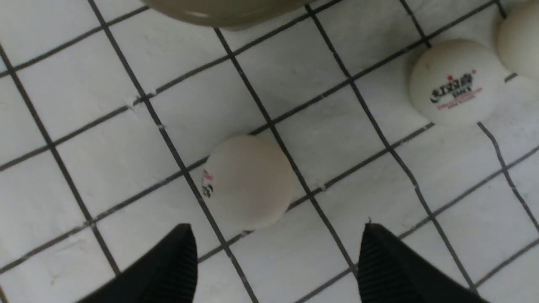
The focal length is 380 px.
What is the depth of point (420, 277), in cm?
8.4
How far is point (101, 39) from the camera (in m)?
0.185
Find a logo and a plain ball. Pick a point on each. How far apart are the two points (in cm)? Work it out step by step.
Logo: at (457, 89), depth ≈ 16.5 cm
Plain ball: at (247, 178), depth ≈ 15.0 cm
Gap in the image plane ≈ 9.7 cm
Depth gap = 16.5 − 15.0 = 1.5 cm
Straight-line distance = √(gap in the image plane² + depth gap²) = √(9.7² + 1.5²) = 9.8 cm
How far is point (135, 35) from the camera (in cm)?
18.7
